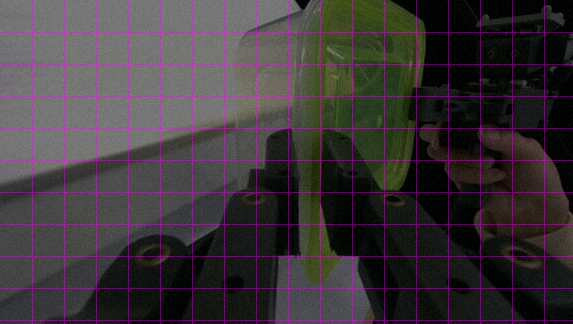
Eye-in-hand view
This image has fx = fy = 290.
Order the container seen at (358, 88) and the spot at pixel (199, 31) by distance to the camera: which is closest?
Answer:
the container seen at (358, 88)
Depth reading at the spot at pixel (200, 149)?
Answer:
39cm
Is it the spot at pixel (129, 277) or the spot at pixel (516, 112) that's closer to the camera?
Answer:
the spot at pixel (129, 277)
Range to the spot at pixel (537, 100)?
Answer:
23cm
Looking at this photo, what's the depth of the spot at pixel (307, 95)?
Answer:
10cm
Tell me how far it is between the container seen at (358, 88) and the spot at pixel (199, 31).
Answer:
41cm
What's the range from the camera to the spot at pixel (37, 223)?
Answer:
24cm
